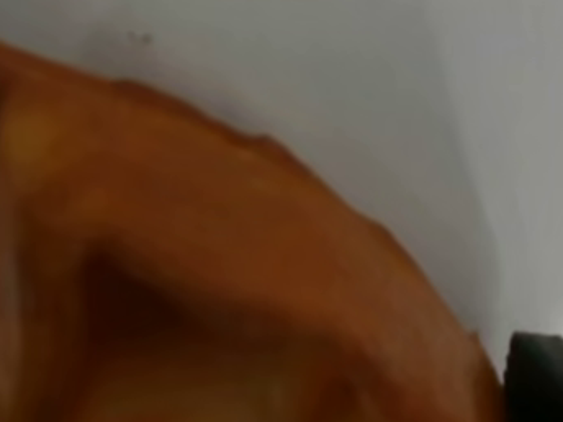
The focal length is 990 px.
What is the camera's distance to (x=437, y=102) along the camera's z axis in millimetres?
114

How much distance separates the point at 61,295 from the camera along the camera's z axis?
8.8 centimetres

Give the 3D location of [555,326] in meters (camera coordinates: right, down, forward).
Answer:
(0.034, 0.014, 0.128)

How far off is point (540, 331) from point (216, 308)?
5.4cm

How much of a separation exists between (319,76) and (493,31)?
2.0 centimetres

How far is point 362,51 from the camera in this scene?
110 millimetres

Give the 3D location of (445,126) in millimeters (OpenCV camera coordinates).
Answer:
(19, -10, 115)

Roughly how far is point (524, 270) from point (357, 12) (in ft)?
0.129

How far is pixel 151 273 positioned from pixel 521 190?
0.051m

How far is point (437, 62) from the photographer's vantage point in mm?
112

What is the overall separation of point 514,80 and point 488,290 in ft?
0.086

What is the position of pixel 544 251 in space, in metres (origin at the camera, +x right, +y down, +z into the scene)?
(0.032, 0.005, 0.124)

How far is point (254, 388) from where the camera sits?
3.50 inches

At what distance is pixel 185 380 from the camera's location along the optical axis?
8.8 cm

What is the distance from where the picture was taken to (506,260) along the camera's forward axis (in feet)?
0.406

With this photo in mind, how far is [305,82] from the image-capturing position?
4.33 inches

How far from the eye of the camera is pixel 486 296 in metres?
0.125

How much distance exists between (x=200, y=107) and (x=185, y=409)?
0.036 m
